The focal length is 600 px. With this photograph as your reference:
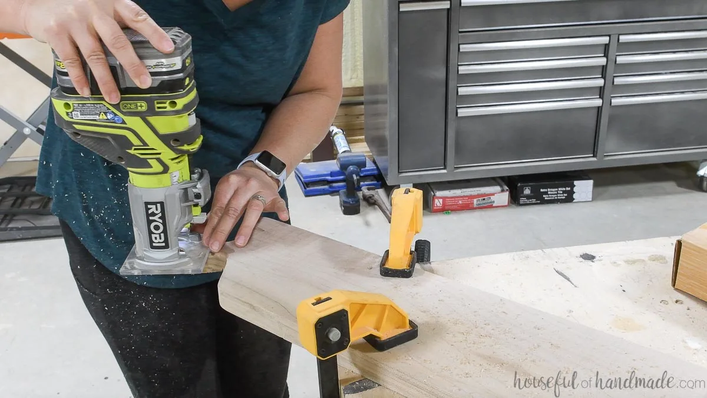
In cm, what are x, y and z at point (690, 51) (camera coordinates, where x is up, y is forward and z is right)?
(68, 275, 155)

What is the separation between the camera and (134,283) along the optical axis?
998mm

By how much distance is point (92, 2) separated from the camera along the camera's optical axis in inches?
25.3

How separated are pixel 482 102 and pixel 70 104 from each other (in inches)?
85.7

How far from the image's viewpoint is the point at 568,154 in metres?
2.86

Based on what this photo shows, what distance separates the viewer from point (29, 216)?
2.86 m

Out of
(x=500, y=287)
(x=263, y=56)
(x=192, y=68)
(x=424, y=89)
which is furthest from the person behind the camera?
(x=424, y=89)

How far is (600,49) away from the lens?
268cm

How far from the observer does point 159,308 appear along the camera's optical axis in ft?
3.34

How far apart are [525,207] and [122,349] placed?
2.24m

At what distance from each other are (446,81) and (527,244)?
2.56ft

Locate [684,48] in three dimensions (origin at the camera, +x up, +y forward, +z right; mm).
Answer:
(687, 2736, 1512)

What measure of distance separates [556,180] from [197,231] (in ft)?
7.57

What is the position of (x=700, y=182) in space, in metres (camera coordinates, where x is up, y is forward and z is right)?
(0.08, 3.04, 1.77)

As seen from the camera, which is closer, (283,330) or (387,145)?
(283,330)

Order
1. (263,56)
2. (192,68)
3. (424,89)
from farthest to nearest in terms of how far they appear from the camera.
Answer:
1. (424,89)
2. (263,56)
3. (192,68)

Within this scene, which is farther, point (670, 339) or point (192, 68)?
point (670, 339)

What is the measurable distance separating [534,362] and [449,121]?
2.06m

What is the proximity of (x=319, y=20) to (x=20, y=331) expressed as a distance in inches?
68.5

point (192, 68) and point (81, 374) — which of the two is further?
point (81, 374)

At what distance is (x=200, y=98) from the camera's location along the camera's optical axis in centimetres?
94

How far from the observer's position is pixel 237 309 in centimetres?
85

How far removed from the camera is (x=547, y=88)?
2.67 metres
